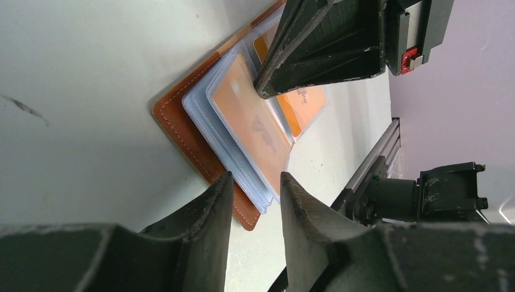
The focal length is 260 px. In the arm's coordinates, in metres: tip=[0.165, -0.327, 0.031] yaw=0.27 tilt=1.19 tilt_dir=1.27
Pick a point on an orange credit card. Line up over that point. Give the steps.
Orange credit card: pixel (258, 134)
Spot straight below the gripper: (239, 177)
Error right in the picture ≈ 0.020 m
Error up in the picture ≈ 0.027 m
Picture right, in the arm's axes = (cos(yaw), sin(yaw)) = (cos(0.27), sin(0.27)) = (0.964, 0.267)
Picture up, in the arm's axes = (-sin(yaw), cos(yaw)) = (-0.267, 0.964)
Move = error right × picture right + error up × picture up = 0.020 × (0.964, 0.267) + 0.027 × (-0.267, 0.964) = (0.012, 0.031) m
Target = tip + move = (0.165, -0.327) + (0.012, 0.031) = (0.177, -0.296) m
Distance to move = √(0.012² + 0.031²) = 0.033 m
Lined up before moving (within 0.02 m)? 0.033 ≥ 0.02, so no
